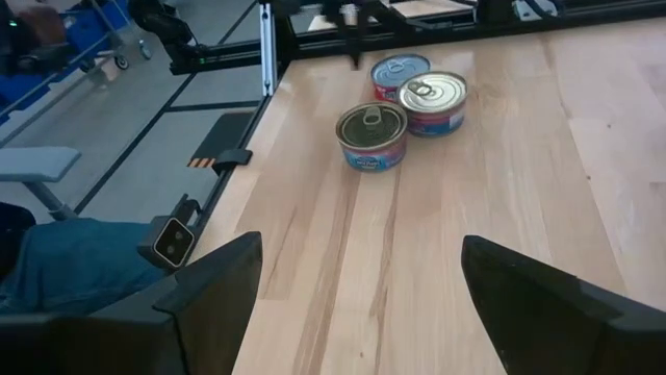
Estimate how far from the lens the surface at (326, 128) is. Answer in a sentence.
Looking through the camera, the surface at (326, 128) is about 19.1 in away.

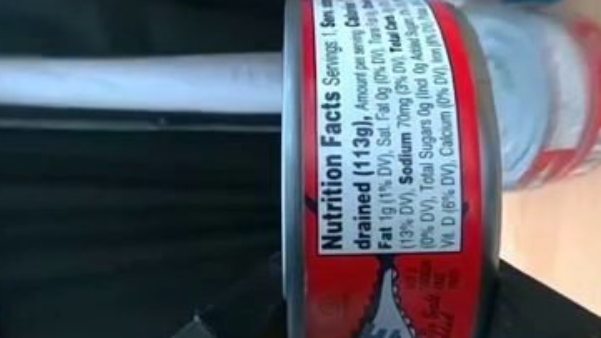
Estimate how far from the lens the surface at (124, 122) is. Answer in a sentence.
Looking through the camera, the surface at (124, 122) is about 42.0 in away.

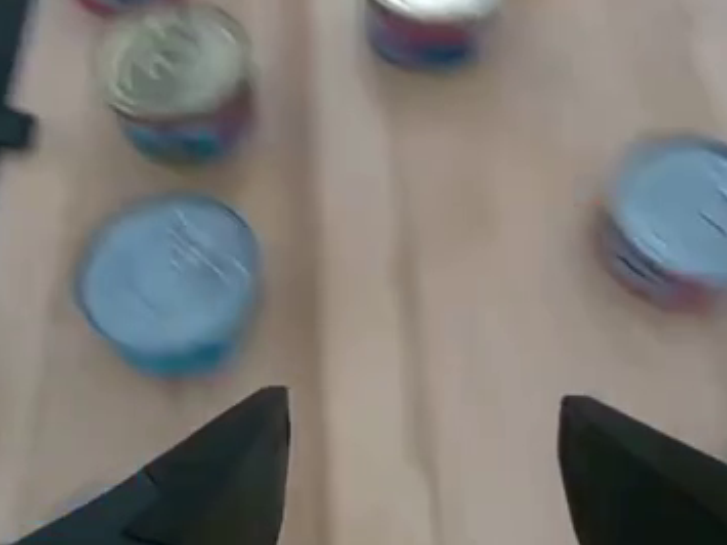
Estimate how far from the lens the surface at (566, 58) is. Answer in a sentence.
Looking through the camera, the surface at (566, 58) is about 16.2 in away.

